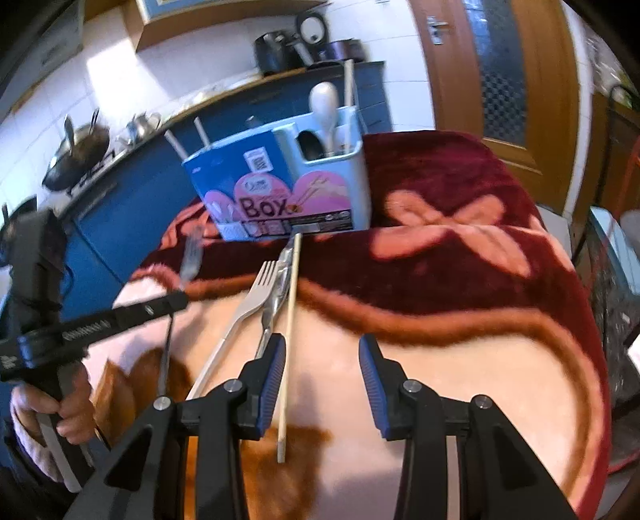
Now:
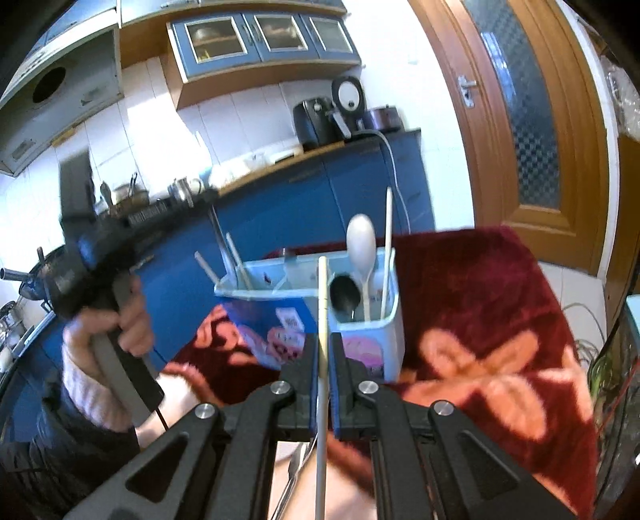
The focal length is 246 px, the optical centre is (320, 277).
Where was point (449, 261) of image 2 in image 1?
[408, 149]
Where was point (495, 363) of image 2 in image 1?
[463, 218]
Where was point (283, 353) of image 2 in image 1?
[250, 209]
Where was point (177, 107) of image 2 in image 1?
[137, 49]
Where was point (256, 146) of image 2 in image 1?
[216, 79]
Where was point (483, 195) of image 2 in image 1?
[446, 125]
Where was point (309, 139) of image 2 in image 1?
[270, 68]
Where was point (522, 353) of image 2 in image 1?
[488, 213]
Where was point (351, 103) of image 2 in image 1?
[314, 36]
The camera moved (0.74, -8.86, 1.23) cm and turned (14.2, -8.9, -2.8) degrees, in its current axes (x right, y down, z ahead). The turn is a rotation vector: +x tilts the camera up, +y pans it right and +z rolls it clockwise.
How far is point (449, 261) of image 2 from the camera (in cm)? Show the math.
Same point in image 1: (408, 149)
Lens distortion: too large to triangulate
Depth by eye ≈ 34.8 cm
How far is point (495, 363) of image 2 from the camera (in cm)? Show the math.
Same point in image 1: (463, 218)
Lens distortion: too large to triangulate
Depth by eye ≈ 19.5 cm
